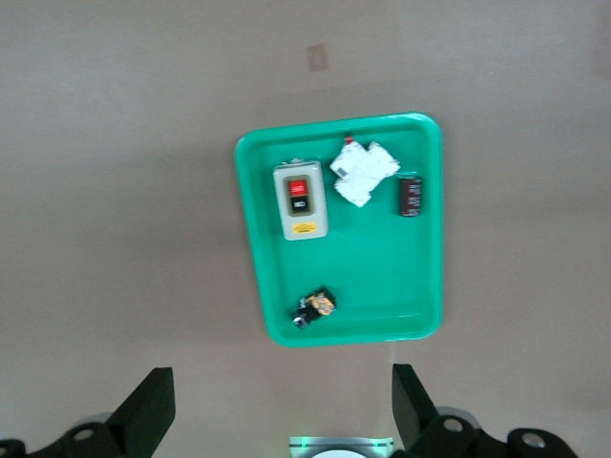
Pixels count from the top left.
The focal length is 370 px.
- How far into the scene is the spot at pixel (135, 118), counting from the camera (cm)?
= 50.0
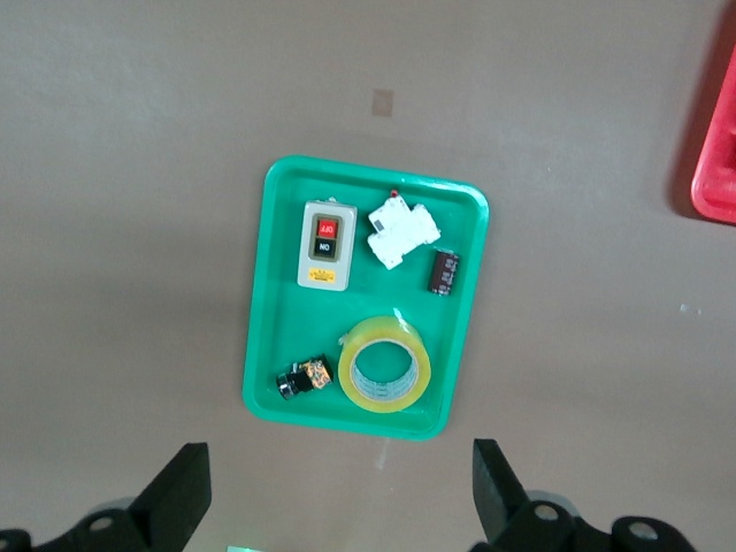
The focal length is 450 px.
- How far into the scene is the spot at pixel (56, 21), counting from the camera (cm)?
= 49.9
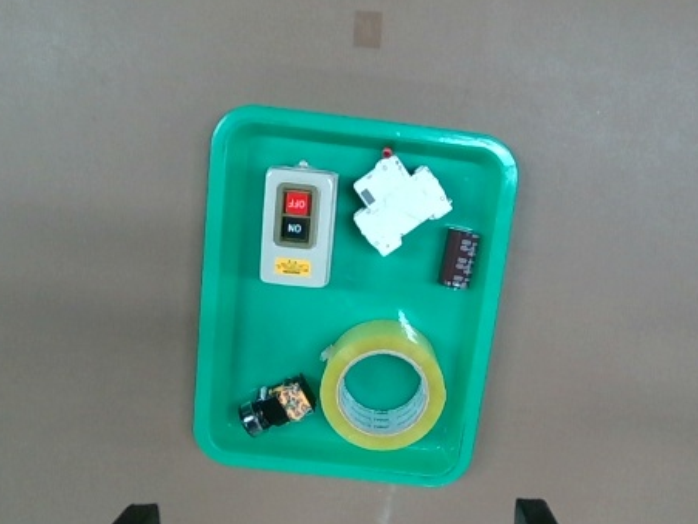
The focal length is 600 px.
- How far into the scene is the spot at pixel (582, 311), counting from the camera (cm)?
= 55.8
